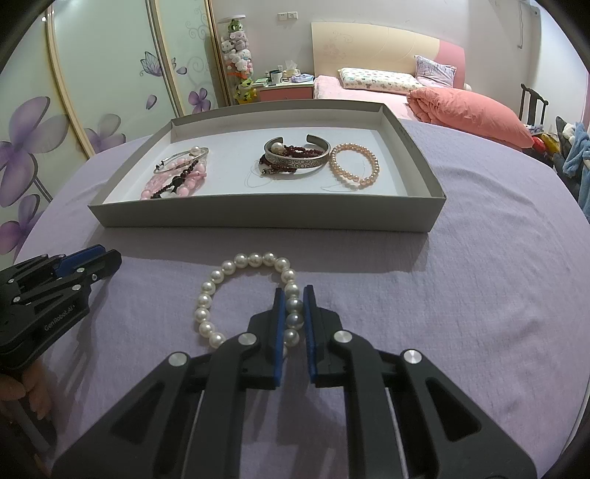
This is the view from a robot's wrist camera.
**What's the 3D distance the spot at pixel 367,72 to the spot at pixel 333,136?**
177.8 centimeters.

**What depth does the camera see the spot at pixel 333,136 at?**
25.2 centimeters.

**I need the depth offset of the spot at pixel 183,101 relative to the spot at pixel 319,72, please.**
-36.1 centimeters.

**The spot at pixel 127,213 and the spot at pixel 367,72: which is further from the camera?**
The spot at pixel 367,72.

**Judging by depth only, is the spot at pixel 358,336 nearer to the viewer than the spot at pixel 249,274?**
Yes.

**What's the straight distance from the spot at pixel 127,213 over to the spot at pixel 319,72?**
209.7 centimeters.

